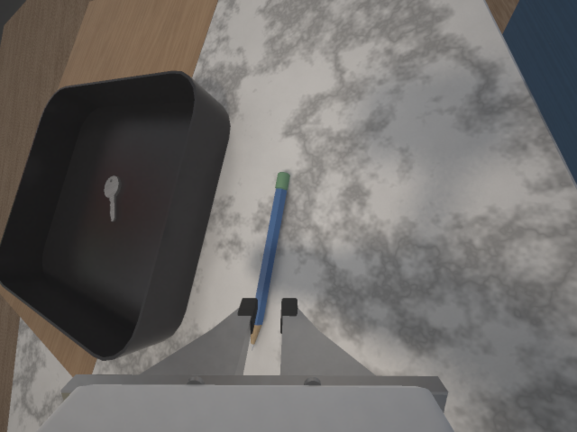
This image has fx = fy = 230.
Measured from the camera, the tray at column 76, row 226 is 11 in away.
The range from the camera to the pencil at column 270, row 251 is 7 in.
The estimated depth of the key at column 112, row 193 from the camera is 10 in.
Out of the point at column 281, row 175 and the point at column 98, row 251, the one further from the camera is the point at column 98, row 251.
